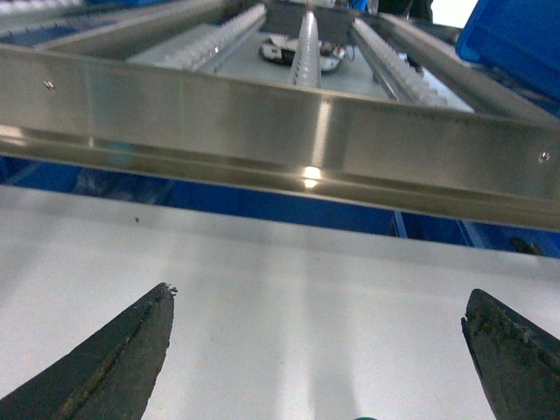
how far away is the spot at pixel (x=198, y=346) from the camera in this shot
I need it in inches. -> I'd say 11.6 in.
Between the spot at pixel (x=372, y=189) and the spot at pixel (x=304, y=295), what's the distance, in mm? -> 122 mm
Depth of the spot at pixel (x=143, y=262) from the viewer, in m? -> About 0.349 m.
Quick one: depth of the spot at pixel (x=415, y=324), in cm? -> Approximately 33.3 cm.
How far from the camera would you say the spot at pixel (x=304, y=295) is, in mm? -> Roughly 343 mm.
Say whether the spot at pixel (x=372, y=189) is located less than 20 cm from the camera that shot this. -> Nope
